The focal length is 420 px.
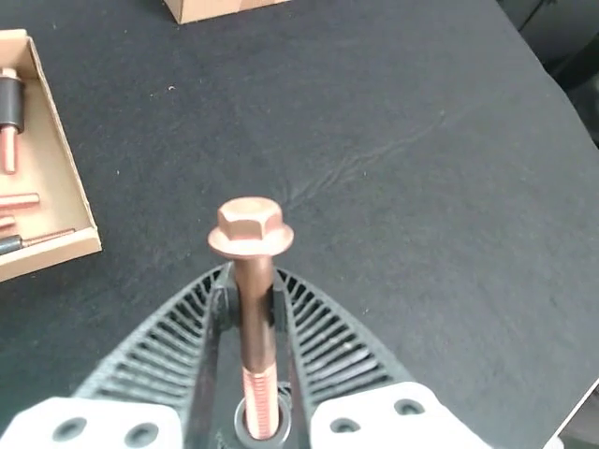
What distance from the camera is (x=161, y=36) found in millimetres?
336

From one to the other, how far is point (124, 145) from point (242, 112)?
9.3cm

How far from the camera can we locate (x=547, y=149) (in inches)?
16.42

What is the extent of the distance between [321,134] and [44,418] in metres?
0.306

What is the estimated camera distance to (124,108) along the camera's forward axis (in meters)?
0.311

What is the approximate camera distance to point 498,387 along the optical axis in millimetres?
329

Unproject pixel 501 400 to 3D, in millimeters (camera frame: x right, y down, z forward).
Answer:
(161, 140, 326)

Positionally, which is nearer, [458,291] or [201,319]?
[201,319]

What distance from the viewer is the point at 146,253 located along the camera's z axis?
288 mm

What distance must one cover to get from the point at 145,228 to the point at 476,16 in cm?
39.5

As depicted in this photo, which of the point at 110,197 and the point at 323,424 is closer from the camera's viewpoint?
the point at 323,424

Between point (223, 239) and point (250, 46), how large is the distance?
28.5 centimetres

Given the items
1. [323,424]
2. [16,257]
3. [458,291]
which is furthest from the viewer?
[458,291]

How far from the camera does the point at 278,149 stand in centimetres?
33.7

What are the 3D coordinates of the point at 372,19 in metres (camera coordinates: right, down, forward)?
(0.078, -0.187, 0.404)

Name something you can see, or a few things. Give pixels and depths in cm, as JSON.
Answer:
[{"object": "bolt", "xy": [251, 233], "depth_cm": 11.1}]

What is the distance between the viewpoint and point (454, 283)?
1.136 ft

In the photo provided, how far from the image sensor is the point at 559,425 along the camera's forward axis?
332 millimetres
